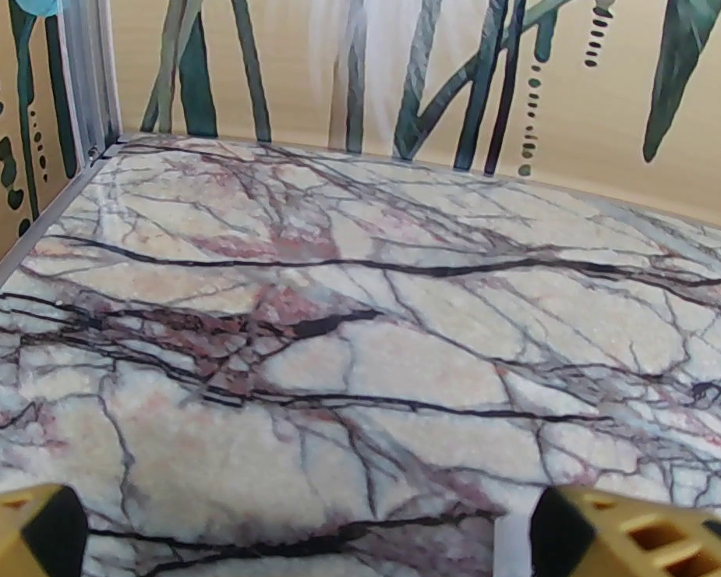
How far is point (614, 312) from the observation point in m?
0.307

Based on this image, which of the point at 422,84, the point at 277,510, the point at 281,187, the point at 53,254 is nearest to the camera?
the point at 277,510

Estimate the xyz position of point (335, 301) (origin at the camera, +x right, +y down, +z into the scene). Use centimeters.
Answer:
(-1.4, 0.7, 28.8)

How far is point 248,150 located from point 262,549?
0.314 metres

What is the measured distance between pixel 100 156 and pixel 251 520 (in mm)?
390

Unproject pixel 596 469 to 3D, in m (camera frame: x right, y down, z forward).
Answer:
(0.116, 0.088, 0.221)

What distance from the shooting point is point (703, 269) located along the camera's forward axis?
14.15 inches

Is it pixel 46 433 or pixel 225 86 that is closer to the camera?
pixel 46 433

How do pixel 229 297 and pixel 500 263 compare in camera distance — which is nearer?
pixel 229 297

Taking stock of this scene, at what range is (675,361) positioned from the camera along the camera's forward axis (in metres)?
0.279

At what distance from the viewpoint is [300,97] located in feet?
1.391

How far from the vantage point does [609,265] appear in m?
0.344

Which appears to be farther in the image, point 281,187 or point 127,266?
point 281,187

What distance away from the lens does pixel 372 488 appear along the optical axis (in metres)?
0.207

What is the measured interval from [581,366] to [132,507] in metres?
0.237

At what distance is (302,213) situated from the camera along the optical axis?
34.7cm

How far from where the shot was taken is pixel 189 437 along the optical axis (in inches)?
8.41

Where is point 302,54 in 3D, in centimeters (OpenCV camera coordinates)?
(-4.6, -19.2, 39.8)

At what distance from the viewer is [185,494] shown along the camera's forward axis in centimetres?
19.2

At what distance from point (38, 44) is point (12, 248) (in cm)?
17.4

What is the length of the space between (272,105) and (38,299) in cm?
26.4

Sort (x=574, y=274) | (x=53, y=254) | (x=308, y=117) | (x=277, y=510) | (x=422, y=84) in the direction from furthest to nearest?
1. (x=308, y=117)
2. (x=422, y=84)
3. (x=574, y=274)
4. (x=53, y=254)
5. (x=277, y=510)

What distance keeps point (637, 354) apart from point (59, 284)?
34.9cm
